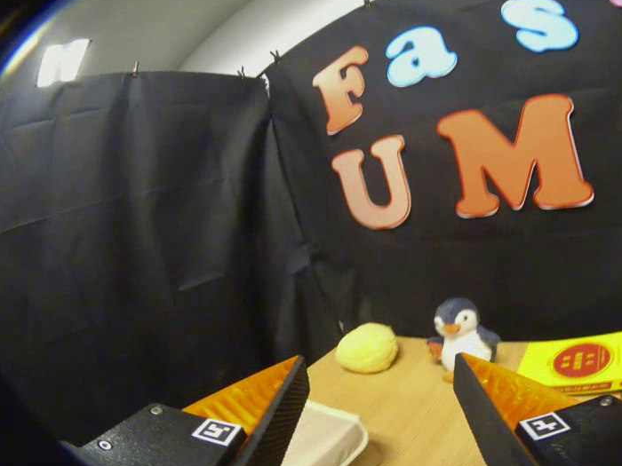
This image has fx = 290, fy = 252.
- I'd like to know which is nearer the camera: the yellow plush ball at (367, 349) or the penguin toy at (462, 333).
= penguin toy
- How much distance separates the camera from point (421, 66)? I need it in m.
= 0.681
- distance camera point (197, 260)
I need it in m.
= 0.993
